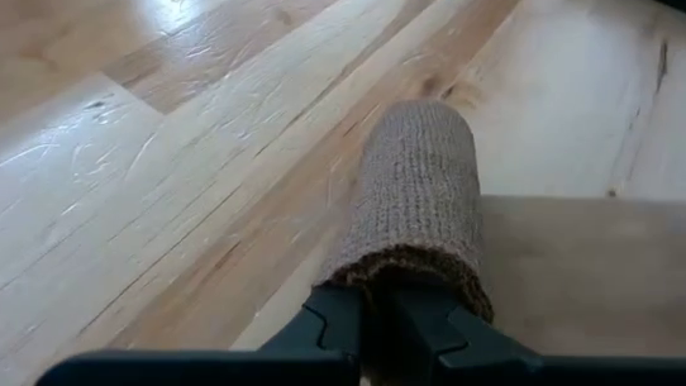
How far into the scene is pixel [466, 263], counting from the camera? 8.8 cm.
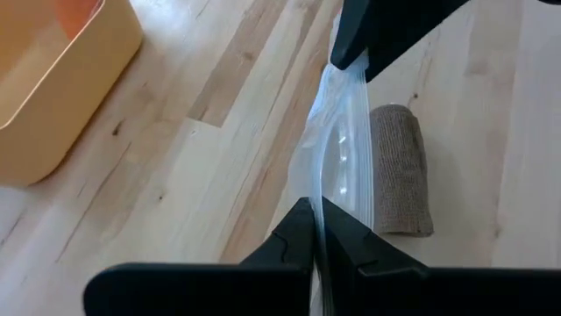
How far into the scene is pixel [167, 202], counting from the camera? 27.4 cm.
